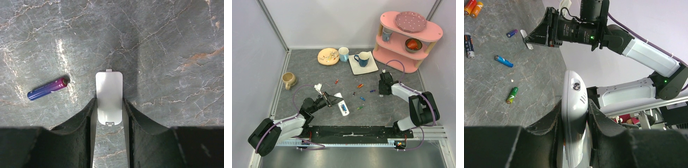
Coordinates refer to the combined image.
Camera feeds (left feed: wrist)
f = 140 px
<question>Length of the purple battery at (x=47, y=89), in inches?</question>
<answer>1.8 inches.</answer>
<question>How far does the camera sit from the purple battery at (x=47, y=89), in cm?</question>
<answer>13.8 centimeters.</answer>
